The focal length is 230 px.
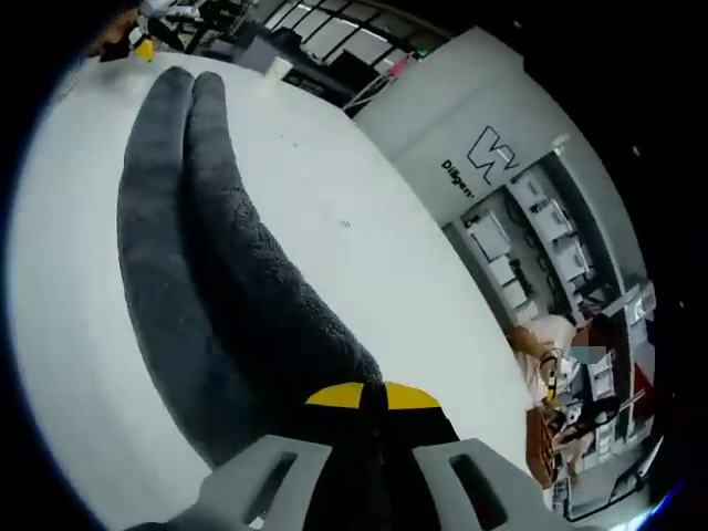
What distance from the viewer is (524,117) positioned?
1649 millimetres

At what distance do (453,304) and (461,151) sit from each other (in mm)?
2275

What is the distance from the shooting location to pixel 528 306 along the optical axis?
1862 millimetres

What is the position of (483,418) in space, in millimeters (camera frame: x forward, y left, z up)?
(367, -235, -291)

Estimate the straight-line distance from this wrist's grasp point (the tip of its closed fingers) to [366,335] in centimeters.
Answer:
14.2

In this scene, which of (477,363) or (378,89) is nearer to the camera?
(477,363)

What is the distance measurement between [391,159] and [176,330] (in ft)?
8.884

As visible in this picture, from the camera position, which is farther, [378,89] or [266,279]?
[378,89]

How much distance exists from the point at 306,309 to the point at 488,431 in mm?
467

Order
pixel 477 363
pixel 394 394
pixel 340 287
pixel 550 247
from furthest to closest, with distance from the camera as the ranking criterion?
pixel 550 247 > pixel 477 363 > pixel 340 287 > pixel 394 394

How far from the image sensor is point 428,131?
2137mm

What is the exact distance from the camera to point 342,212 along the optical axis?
38.2cm

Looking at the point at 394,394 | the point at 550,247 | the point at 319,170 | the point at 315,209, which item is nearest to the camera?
the point at 394,394

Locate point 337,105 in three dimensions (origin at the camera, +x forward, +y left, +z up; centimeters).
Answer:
(218.6, 34.4, 196.8)

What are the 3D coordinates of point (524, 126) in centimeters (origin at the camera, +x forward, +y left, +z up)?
(169.1, -167.0, 158.0)

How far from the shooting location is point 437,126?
2.108 m

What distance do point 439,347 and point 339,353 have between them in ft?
0.984

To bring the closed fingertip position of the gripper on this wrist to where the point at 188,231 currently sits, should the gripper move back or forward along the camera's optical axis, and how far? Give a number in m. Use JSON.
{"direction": "forward", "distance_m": 0.026}

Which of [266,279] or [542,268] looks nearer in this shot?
[266,279]

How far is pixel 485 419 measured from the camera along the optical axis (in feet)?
1.204

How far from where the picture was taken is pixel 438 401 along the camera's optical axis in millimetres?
297

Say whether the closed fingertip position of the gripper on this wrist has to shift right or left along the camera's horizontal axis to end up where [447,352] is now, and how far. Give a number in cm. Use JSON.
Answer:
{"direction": "right", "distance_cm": 13.3}

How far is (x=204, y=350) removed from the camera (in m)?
0.128

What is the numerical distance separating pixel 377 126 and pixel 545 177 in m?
1.919

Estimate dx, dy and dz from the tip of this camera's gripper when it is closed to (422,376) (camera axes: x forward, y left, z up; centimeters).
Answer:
(17.3, -6.5, -8.7)

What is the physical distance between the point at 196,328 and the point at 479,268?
247.9 centimetres

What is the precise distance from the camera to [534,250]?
202.9cm
